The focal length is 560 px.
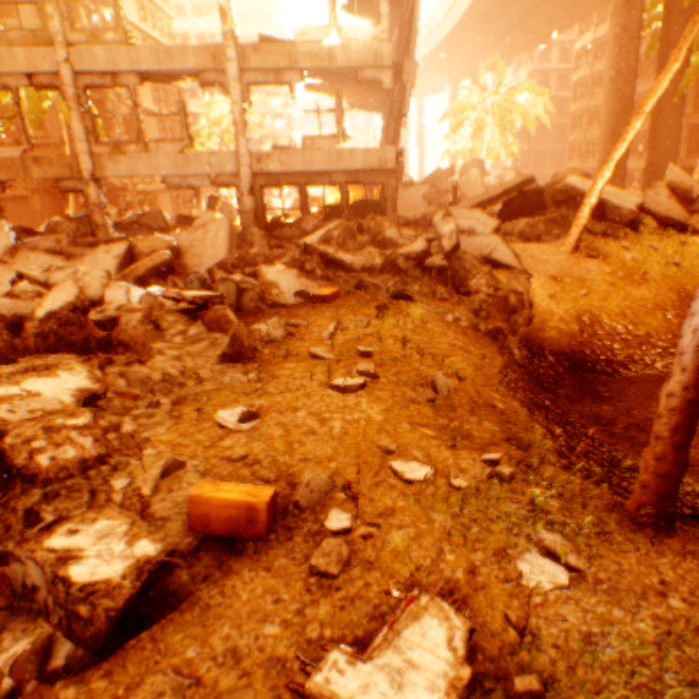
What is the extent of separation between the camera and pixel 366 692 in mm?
3481

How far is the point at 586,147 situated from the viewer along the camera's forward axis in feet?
200

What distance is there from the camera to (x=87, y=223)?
829 inches

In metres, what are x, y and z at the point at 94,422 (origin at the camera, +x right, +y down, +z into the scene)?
(-2.91, 0.89, 6.84)

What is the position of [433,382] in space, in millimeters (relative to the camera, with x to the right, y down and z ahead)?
(1327, 541, 8633)

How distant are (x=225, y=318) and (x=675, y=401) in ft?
24.6

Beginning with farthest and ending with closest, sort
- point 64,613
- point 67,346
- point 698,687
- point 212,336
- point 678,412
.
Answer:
point 212,336, point 67,346, point 678,412, point 64,613, point 698,687

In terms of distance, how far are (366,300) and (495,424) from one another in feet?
17.3

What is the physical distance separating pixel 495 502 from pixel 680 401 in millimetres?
2265

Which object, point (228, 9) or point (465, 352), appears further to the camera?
point (228, 9)

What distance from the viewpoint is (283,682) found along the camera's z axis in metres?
3.86

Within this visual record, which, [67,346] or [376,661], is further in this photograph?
[67,346]

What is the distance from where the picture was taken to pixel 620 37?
3012cm

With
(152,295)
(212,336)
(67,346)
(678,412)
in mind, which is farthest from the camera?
(152,295)

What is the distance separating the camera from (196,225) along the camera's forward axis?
25623mm

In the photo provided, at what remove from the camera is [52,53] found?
19.3 meters

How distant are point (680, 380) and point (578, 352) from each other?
27.6ft

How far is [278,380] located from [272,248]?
1176 cm

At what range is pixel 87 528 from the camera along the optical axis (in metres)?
5.12

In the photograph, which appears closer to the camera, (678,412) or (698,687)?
(698,687)

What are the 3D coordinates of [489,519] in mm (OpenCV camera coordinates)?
(1393, 1693, 5303)

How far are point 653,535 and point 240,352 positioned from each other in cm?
627

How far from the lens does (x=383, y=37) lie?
19.0m
